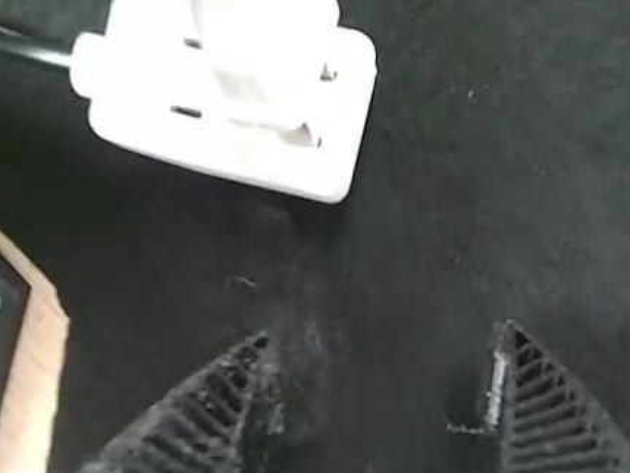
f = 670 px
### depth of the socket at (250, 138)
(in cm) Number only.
13.1

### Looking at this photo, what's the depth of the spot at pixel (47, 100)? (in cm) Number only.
14.7

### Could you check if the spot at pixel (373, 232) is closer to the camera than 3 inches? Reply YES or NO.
NO

